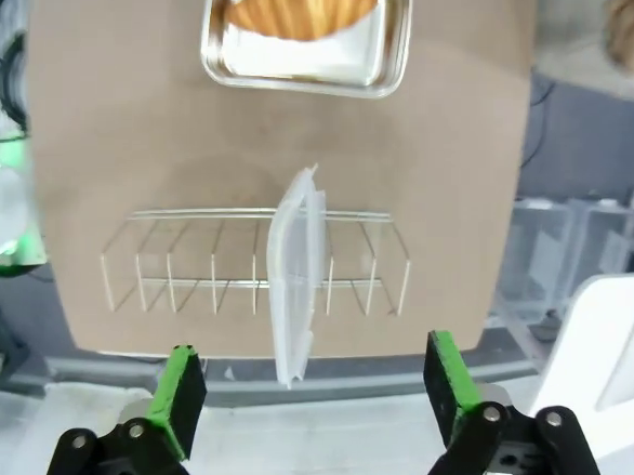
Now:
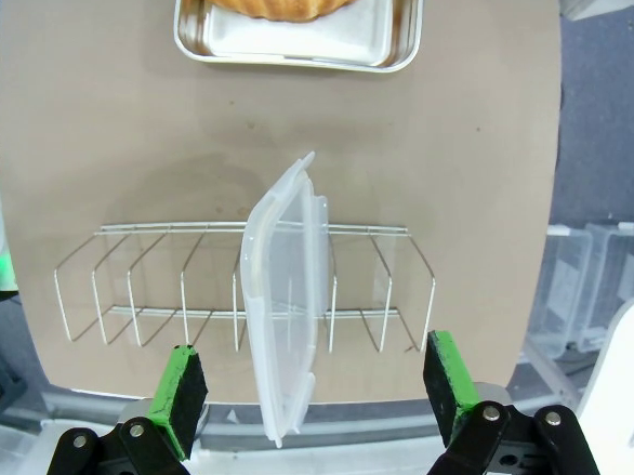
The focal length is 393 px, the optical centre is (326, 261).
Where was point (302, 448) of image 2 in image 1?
[296, 403]
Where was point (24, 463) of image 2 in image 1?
[30, 427]
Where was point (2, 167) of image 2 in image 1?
[37, 160]
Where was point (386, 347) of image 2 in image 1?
[371, 311]
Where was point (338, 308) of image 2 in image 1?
[333, 279]
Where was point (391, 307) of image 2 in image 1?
[375, 278]
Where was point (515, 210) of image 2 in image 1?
[482, 202]
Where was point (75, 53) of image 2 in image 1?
[104, 62]
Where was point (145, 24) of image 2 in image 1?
[169, 39]
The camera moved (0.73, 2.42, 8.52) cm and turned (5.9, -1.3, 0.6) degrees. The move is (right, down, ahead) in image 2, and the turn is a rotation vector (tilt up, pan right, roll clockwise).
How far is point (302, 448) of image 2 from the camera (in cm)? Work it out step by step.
In image 1: (296, 403)
Lens distortion: too large to triangulate
Depth by eye ≈ 162.2 cm
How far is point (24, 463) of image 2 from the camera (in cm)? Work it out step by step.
In image 1: (30, 427)
Lens distortion: too large to triangulate
Depth by eye ≈ 132.0 cm
